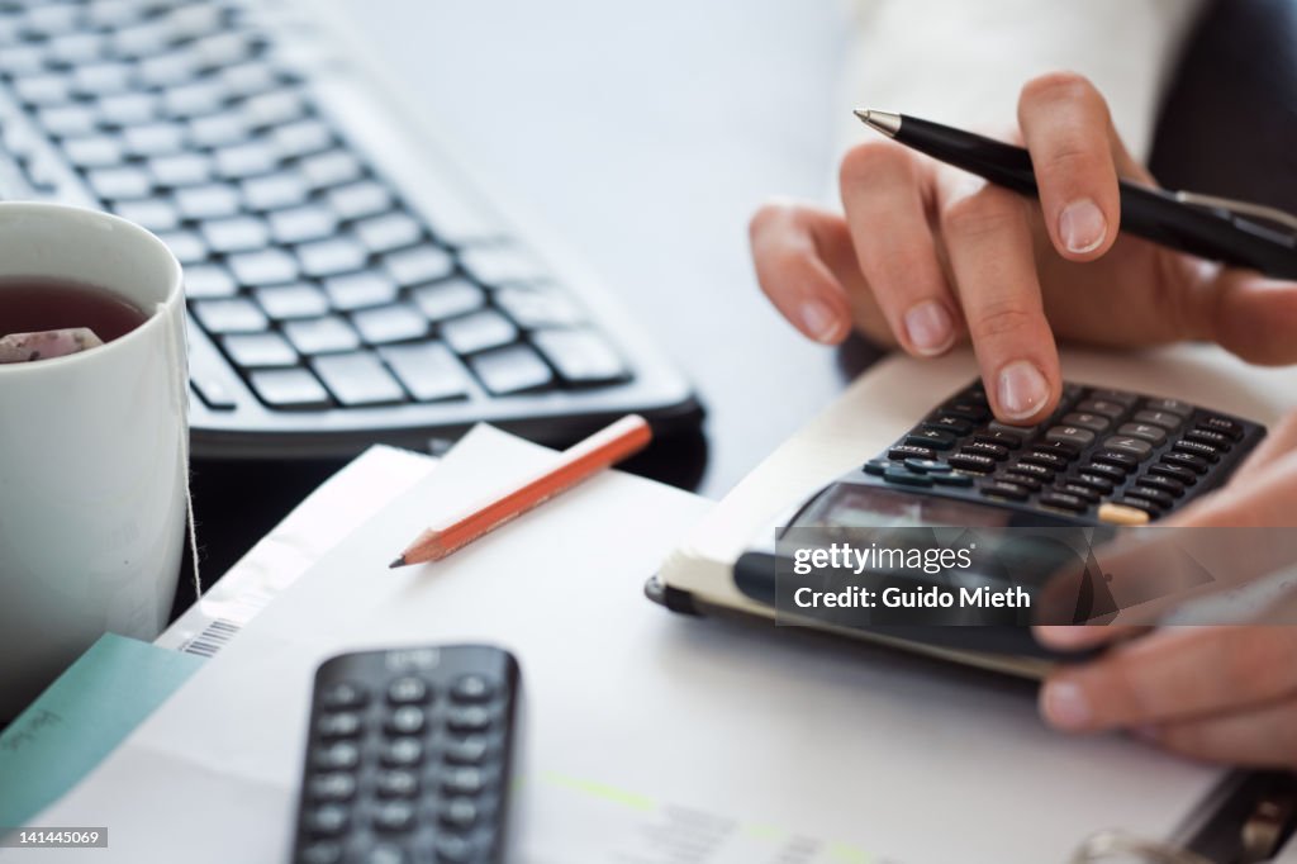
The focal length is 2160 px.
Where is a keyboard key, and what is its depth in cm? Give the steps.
Location: (580, 356)
Edge pixels: (533, 337), (626, 374)
Size in the image = √((626 - 533)² + (374 - 337)²) = 100 px
Physical size ≈ 2.4 cm
Distance from the camera = focal length · physical size / size in the image = 2160 · 2.4 / 100 = 51.8 cm
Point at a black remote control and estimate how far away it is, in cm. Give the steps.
Location: (409, 756)
Edge pixels: (323, 863), (497, 648)
Size in the image = √((497 - 323)² + (863 - 648)²) = 277 px
Physical size ≈ 5.1 cm
Distance from the camera = focal length · physical size / size in the image = 2160 · 5.1 / 277 = 39.8 cm
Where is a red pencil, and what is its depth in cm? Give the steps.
Location: (535, 489)
Edge pixels: (389, 564), (646, 425)
Size in the image = √((646 - 389)² + (564 - 425)²) = 292 px
Physical size ≈ 6.5 cm
Distance from the camera = focal length · physical size / size in the image = 2160 · 6.5 / 292 = 48.1 cm
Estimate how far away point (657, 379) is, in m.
0.525
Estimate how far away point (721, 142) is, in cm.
67.0
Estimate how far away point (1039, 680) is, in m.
0.416
